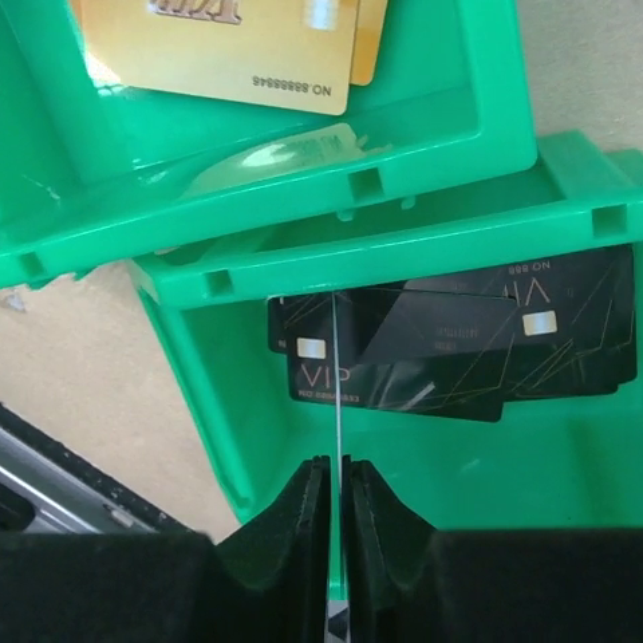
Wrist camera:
**Question:** Tell me the sideways offset of the credit card located at [261, 52] relative to the end effector. Give it in metres. Just the number. Use signs: + is left.
**Answer:** 0.022

**Question:** Robot, how far forward along the approach axis is the credit card located at [261, 52] from your fingertips, in metres? Just the number.
**Answer:** 0.105

